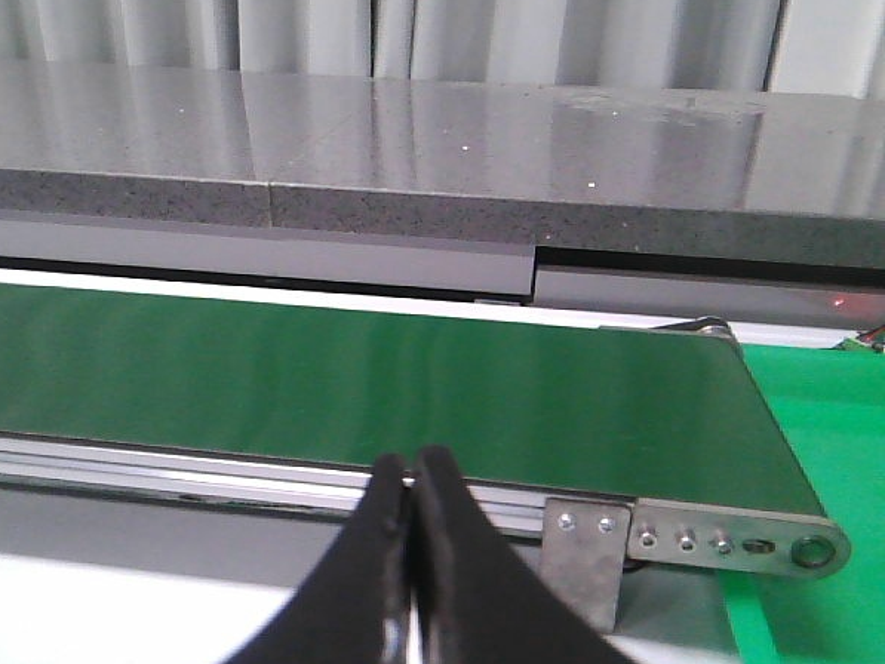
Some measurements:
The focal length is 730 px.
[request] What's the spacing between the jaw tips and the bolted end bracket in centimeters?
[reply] 20.4 centimeters
